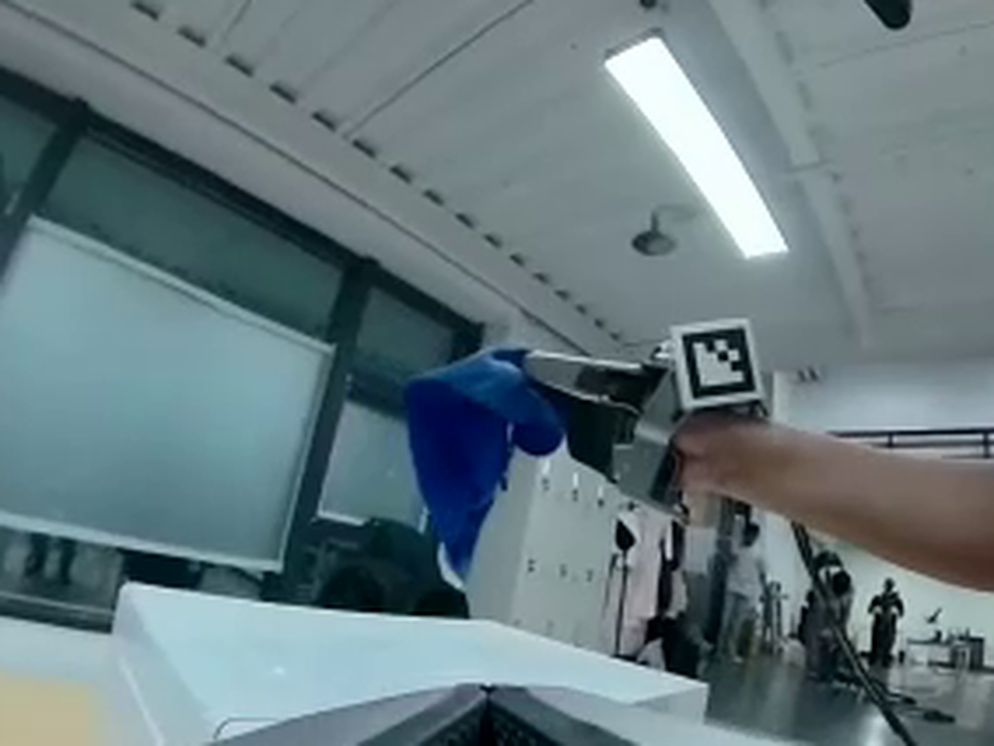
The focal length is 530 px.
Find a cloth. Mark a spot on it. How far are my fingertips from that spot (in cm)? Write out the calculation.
Where the fingertips would meet: pixel (524, 674), depth ≈ 11.0 cm
Cloth: pixel (474, 408), depth ≈ 45.6 cm
Ahead = object depth − fingertip depth = 45.6 − 11.0 = 34.6 cm
Right of the fingertips ≈ -2.0 cm
Down from the fingertips ≈ -7.3 cm
Distance = √(ahead² + right² + down²) = √(34.6² + (-2.0)² + (-7.3)²) = 35.4 cm
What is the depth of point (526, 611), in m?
2.91
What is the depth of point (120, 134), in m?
2.10
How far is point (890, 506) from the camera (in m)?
0.33
